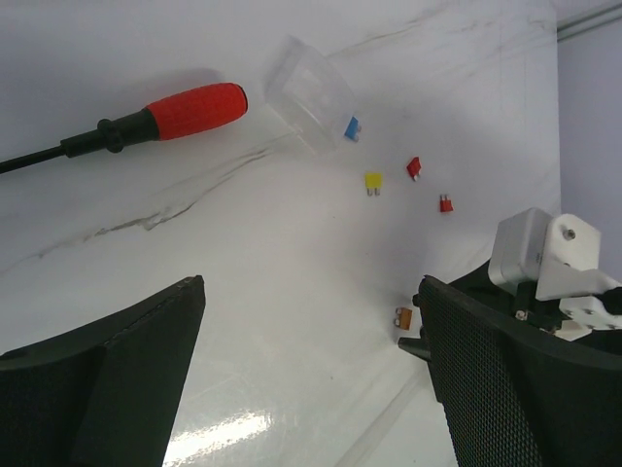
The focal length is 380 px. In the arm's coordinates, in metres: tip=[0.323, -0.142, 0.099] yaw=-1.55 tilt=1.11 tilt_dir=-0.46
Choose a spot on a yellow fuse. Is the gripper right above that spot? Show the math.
Yellow fuse: at (372, 177)
Going straight down, the gripper lands at: (191, 272)
Offset right in the picture ≈ 0.161 m
Offset up in the picture ≈ 0.076 m
Picture right, in the arm's axes = (cos(yaw), sin(yaw)) = (cos(-1.55), sin(-1.55)) = (0.021, -1.000)
Picture up, in the arm's axes = (-sin(yaw), cos(yaw)) = (1.000, 0.021)
Move = offset right * picture right + offset up * picture up = 0.161 * (0.021, -1.000) + 0.076 * (1.000, 0.021) = (0.079, -0.159) m
Target = tip + move = (0.323, -0.142) + (0.079, -0.159) = (0.402, -0.301) m
Distance to move = sqrt(0.079^2 + (-0.159)^2) = 0.178 m
Lined up (within 0.02 m)? 0.178 >= 0.02, so no
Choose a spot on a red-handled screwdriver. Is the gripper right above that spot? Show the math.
Red-handled screwdriver: at (206, 107)
Going straight down, the gripper lands at: (191, 272)
Offset right in the picture ≈ -0.002 m
Offset up in the picture ≈ 0.090 m
Picture right, in the arm's axes = (cos(yaw), sin(yaw)) = (cos(-1.55), sin(-1.55)) = (0.021, -1.000)
Picture up, in the arm's axes = (-sin(yaw), cos(yaw)) = (1.000, 0.021)
Move = offset right * picture right + offset up * picture up = -0.002 * (0.021, -1.000) + 0.090 * (1.000, 0.021) = (0.090, 0.004) m
Target = tip + move = (0.323, -0.142) + (0.090, 0.004) = (0.413, -0.138) m
Distance to move = sqrt(0.090^2 + 0.004^2) = 0.090 m
Lined up (within 0.02 m)? 0.090 >= 0.02, so no
